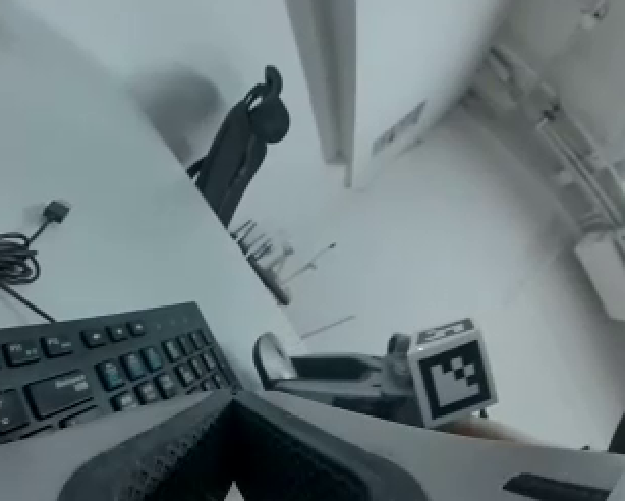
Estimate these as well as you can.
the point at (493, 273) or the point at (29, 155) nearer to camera The point at (29, 155)
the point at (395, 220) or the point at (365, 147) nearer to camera The point at (365, 147)
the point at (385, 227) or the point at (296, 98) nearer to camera The point at (296, 98)
